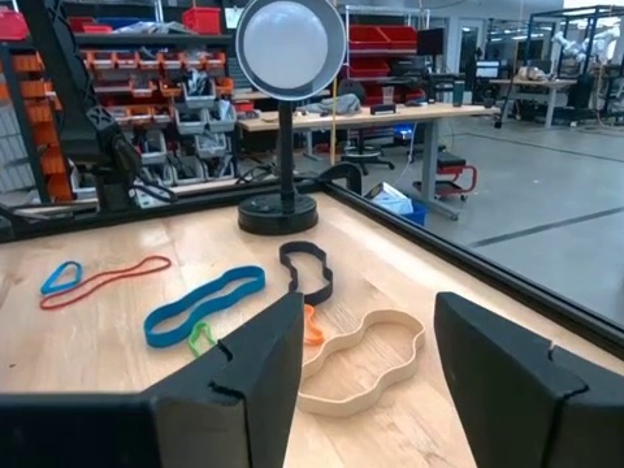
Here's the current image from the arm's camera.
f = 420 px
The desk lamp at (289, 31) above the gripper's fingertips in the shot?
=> yes
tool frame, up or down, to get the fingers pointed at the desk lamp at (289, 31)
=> up
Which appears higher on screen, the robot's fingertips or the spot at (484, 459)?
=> the robot's fingertips
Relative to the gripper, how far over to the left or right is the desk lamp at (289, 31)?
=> 53 mm left
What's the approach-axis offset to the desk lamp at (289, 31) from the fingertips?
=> 415 mm
